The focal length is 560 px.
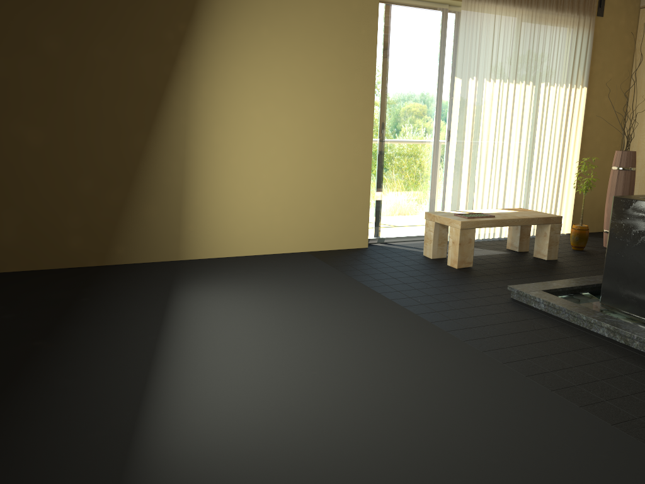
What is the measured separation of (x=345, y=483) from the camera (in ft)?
5.91

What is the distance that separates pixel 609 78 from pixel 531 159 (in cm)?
138

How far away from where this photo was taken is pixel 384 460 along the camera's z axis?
193 centimetres

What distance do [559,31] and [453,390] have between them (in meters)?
4.67

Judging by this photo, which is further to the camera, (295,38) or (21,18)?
(295,38)

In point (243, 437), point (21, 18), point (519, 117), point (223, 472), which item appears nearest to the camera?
point (223, 472)

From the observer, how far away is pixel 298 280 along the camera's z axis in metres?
4.13

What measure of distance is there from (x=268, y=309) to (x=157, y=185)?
1615 millimetres

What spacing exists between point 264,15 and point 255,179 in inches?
52.6

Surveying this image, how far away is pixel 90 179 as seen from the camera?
4235 millimetres

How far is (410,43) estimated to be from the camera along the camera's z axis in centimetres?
531

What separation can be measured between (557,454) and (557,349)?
3.48ft

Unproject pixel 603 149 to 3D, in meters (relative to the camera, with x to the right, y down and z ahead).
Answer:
(3.19, -0.95, 6.35)

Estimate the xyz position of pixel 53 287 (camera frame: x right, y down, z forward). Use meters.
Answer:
(-1.83, 0.36, 3.80)

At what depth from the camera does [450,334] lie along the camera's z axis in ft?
10.3

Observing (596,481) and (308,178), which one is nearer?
(596,481)

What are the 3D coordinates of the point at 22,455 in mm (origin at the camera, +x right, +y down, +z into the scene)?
(-1016, 754, 1895)

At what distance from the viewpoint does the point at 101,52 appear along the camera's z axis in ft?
13.5

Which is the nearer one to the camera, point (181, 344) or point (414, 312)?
point (181, 344)

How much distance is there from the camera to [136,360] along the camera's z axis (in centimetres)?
268

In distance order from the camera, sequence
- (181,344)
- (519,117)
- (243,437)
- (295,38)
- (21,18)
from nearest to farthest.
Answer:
(243,437), (181,344), (21,18), (295,38), (519,117)

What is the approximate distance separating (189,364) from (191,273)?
167 centimetres

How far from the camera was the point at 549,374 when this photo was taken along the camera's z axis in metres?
2.66
